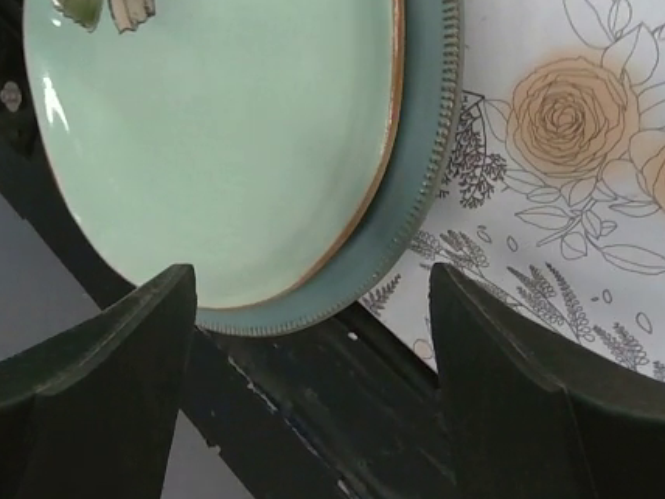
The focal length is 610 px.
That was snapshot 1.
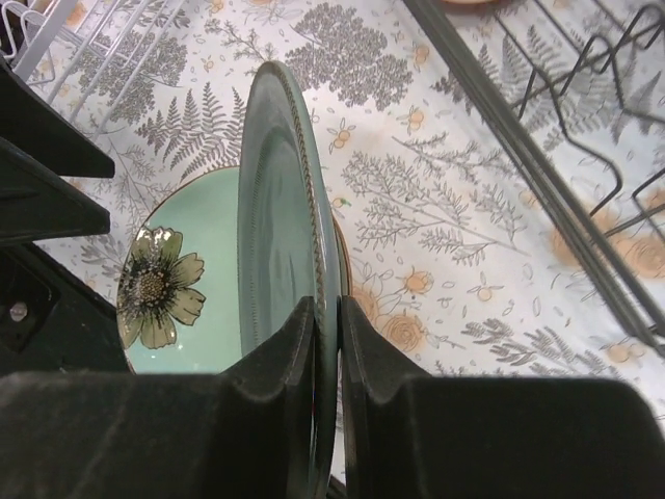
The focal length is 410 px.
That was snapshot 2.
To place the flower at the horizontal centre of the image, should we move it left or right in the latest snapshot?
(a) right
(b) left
(a) right
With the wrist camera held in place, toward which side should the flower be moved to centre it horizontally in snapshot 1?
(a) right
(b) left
(b) left
